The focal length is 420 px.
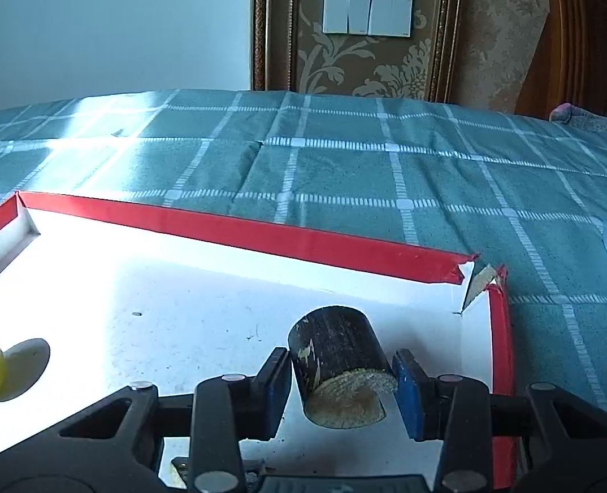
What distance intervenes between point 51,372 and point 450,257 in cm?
21.2

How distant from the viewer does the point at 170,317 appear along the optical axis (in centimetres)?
21.2

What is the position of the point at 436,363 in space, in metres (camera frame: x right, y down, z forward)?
(0.062, 0.056, 0.189)

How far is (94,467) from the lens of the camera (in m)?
0.06

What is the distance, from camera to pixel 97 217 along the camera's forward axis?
0.822 ft

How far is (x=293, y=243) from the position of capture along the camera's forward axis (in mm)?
223

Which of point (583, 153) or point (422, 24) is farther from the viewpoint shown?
point (422, 24)

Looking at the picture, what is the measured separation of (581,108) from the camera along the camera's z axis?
2.560ft

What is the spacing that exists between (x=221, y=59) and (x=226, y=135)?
1.413 ft

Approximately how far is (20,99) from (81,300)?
76.4 cm

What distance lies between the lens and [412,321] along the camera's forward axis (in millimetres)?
209

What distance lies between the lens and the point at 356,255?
216 millimetres

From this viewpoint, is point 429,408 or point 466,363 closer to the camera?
point 429,408

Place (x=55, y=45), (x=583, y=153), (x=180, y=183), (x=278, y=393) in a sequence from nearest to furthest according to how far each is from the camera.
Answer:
(x=278, y=393) → (x=180, y=183) → (x=583, y=153) → (x=55, y=45)

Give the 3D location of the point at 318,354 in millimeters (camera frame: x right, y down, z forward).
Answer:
(4, 33, 128)

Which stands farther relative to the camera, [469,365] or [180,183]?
[180,183]

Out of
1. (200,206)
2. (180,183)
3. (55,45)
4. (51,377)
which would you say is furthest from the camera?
(55,45)

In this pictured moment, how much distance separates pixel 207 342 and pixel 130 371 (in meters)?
0.04

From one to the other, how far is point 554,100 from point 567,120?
6.1 cm

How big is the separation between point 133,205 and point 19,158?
281mm

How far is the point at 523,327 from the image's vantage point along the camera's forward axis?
0.689 feet

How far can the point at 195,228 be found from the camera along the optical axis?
0.23m

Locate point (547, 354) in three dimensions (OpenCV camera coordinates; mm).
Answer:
(130, 58, 194)
